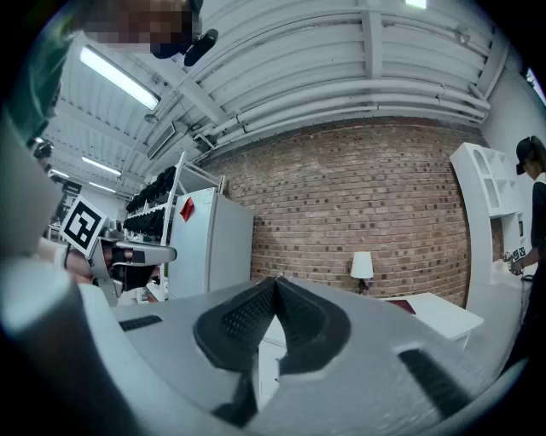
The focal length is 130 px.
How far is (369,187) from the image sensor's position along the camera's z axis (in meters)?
0.95

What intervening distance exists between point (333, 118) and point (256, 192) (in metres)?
1.26

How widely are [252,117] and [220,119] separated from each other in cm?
57.9

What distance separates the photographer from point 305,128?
53.07 inches

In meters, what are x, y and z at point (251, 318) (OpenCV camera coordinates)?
(-0.015, 0.068, 0.072)

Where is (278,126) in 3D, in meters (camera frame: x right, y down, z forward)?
(0.049, -1.026, 1.310)

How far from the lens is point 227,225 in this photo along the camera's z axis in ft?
3.04

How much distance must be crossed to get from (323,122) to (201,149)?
6.030ft

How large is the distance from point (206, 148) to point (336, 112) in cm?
187.7

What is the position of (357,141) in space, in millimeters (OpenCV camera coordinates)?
(839, -742, 1058)

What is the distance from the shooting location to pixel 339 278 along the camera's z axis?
0.91 m

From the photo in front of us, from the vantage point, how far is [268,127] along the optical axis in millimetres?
1337

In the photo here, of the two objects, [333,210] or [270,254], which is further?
[270,254]

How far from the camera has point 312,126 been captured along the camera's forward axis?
4.307 feet

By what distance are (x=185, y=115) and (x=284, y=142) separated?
160.9cm

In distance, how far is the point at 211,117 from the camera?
1395 millimetres

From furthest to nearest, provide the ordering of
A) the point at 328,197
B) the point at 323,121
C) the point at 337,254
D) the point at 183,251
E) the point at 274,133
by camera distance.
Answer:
the point at 274,133 > the point at 323,121 > the point at 328,197 > the point at 337,254 > the point at 183,251

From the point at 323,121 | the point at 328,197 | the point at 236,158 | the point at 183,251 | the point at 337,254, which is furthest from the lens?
the point at 236,158

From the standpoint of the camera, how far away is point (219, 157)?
189.8 centimetres

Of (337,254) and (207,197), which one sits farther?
(337,254)

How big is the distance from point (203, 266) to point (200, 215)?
333 mm

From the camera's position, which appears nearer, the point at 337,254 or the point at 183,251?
the point at 183,251

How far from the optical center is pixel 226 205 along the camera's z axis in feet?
3.03
